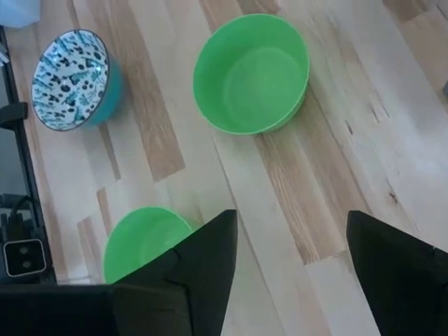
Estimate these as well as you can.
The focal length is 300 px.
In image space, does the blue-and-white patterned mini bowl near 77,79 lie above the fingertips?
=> Yes
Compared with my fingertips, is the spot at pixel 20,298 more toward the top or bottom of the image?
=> Bottom
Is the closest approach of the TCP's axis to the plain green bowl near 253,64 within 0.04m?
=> No
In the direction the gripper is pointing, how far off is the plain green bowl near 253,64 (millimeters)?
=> Around 257mm
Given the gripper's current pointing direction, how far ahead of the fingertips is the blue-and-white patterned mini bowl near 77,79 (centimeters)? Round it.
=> Around 31cm
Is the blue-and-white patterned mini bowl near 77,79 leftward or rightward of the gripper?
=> Left
